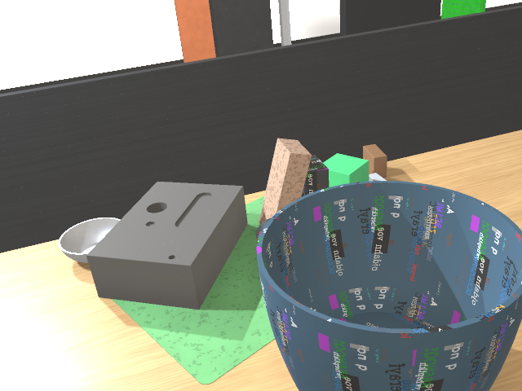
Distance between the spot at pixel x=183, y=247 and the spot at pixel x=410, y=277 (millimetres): 280 mm
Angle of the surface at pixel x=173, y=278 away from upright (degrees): 0 deg
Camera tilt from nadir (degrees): 62 deg
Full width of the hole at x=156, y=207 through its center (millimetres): 31 mm
